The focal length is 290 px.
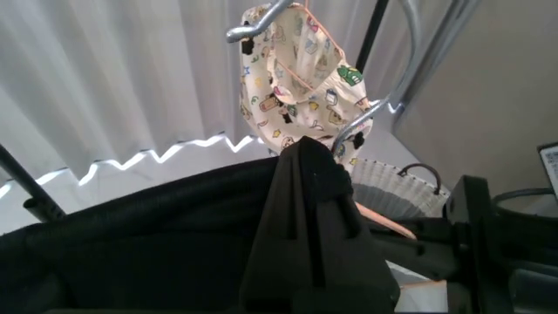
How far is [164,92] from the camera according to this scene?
1.286 m

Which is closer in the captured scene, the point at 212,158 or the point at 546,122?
the point at 546,122

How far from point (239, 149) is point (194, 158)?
9.75 inches

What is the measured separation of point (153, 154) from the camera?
1.511 m

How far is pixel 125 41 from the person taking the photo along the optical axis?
1036mm

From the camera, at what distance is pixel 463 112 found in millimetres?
1422

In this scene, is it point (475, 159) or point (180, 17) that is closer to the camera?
point (180, 17)

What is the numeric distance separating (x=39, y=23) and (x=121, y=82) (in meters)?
0.316

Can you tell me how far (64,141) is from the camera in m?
1.248

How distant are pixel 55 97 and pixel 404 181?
54.90 inches

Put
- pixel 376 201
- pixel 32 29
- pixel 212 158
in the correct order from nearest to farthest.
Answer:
pixel 32 29
pixel 376 201
pixel 212 158

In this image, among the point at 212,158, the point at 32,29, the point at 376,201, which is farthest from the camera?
the point at 212,158

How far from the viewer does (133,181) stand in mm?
1419

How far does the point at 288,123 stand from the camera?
2.170 ft

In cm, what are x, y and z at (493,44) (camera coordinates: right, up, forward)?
(94.8, 50.7, 123.0)

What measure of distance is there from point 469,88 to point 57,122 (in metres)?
1.882

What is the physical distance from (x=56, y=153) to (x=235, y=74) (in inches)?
34.48

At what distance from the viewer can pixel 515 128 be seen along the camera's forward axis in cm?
121.9

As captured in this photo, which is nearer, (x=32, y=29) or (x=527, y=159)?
(x=32, y=29)

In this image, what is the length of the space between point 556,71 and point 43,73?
1.905 m

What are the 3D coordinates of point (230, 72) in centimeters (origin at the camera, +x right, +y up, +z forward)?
(-20.9, 39.0, 127.7)

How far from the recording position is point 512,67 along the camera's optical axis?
1184 mm

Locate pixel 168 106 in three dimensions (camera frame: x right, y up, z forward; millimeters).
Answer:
(-520, 252, 1358)
